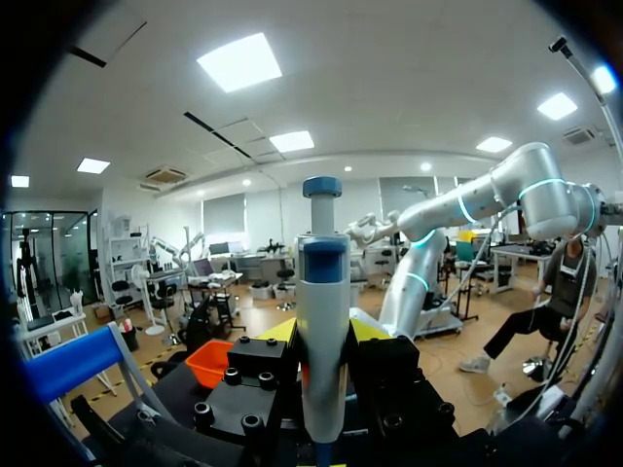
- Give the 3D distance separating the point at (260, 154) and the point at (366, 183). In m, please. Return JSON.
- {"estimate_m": 2.85}
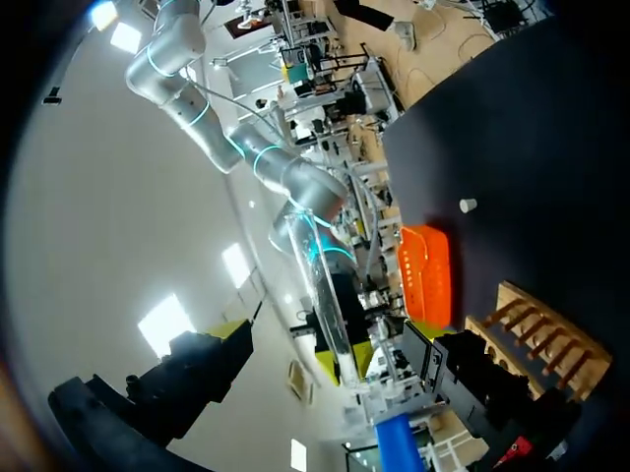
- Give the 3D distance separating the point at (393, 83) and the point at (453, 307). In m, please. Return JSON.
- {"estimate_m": 2.05}
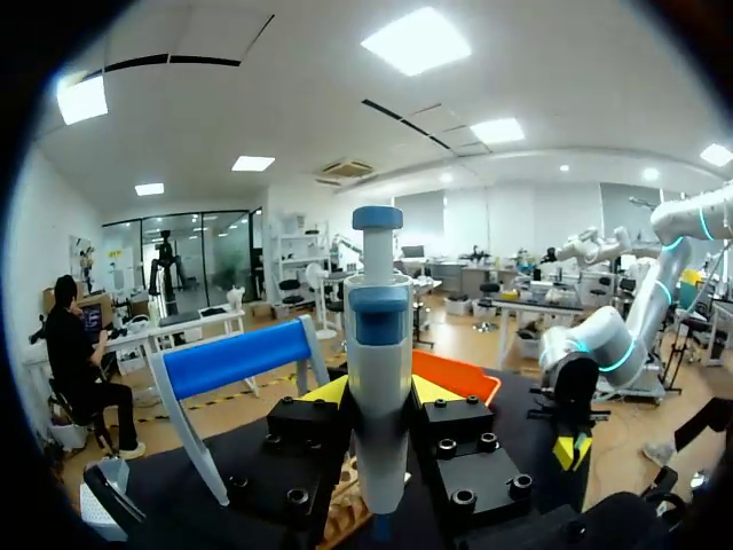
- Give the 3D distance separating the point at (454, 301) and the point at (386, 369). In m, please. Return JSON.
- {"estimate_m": 3.93}
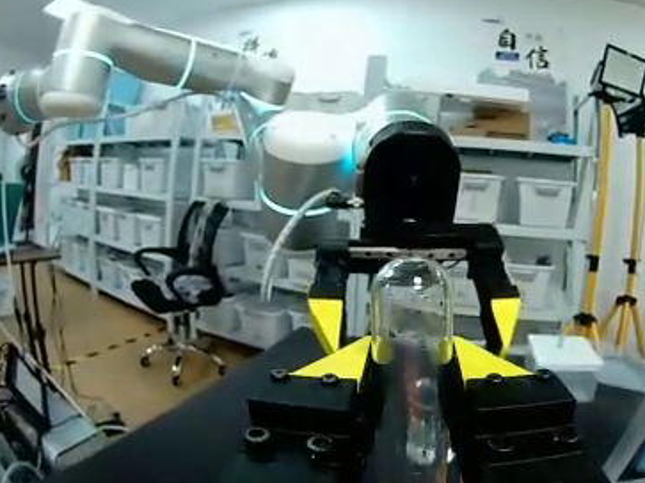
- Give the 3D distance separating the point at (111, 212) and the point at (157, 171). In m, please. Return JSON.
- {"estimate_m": 0.72}
